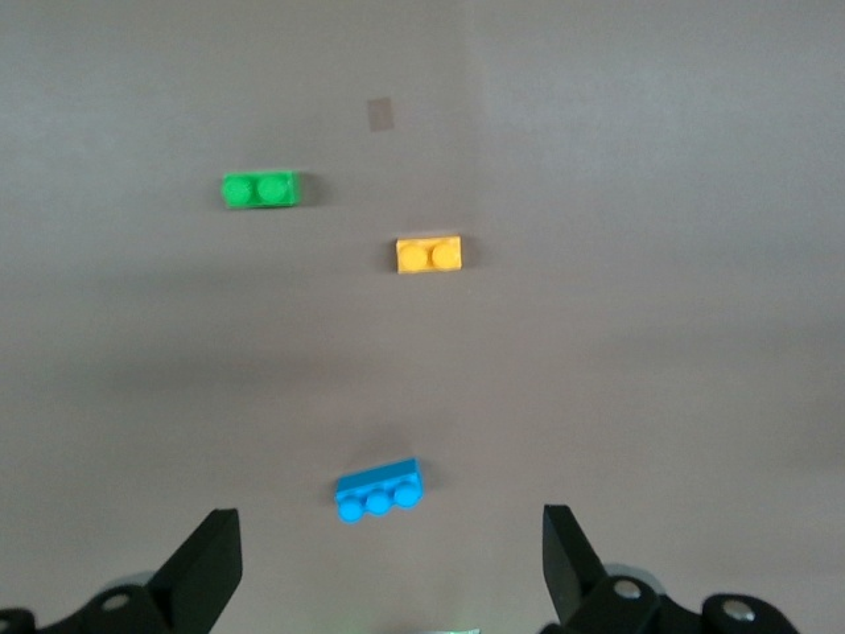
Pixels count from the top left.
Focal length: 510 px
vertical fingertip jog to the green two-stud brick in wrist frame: up by 16 centimeters
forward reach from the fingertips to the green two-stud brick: 32 centimeters
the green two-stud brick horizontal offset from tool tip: left by 15 centimeters
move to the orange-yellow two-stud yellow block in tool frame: right by 0 centimeters, up by 10 centimeters, forward by 34 centimeters
